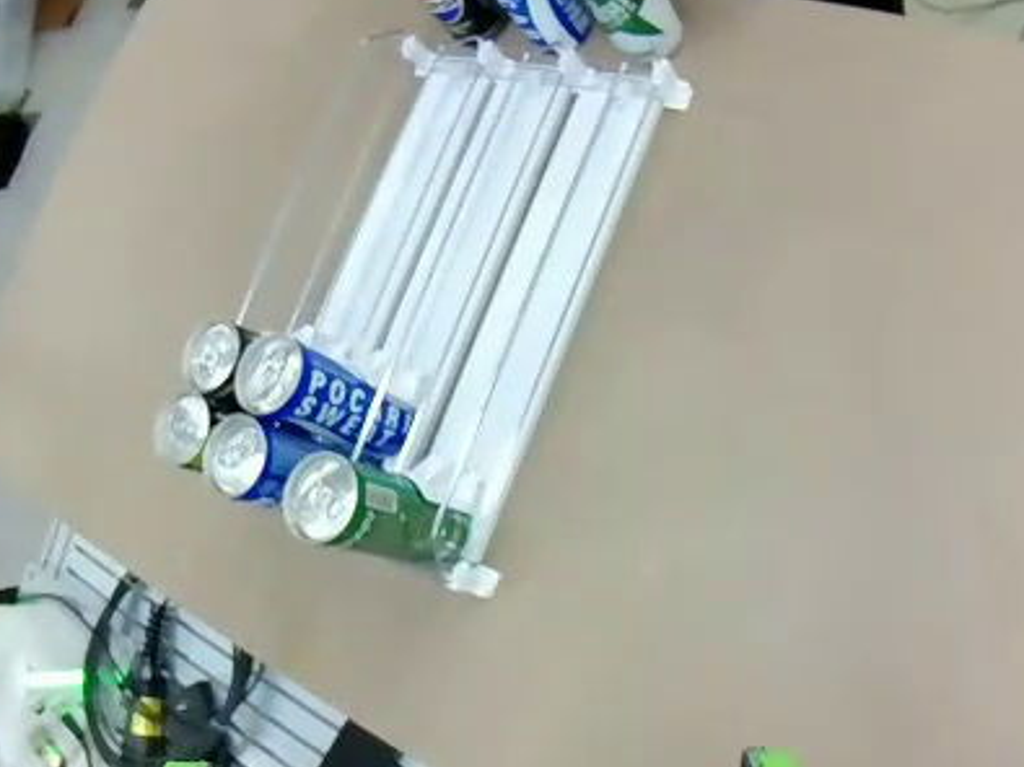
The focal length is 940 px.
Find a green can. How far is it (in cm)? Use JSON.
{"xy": [338, 506], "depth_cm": 51.2}
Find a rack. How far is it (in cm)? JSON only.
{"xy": [449, 294], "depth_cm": 67.1}
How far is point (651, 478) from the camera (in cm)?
58.2
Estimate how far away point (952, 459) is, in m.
0.499
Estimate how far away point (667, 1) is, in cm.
58.8
